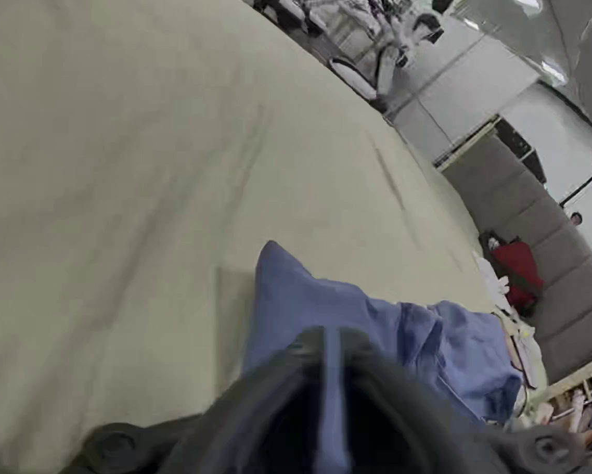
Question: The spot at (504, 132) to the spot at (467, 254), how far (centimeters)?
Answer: about 433.0 centimeters

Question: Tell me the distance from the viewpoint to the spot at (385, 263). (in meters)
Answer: about 0.383 meters

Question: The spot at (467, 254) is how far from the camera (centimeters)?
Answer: about 74.9 centimeters

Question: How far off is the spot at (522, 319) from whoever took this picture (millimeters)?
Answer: about 798 millimeters

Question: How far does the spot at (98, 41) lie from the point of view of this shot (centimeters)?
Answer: about 22.9 centimeters

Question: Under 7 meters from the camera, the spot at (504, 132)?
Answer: yep

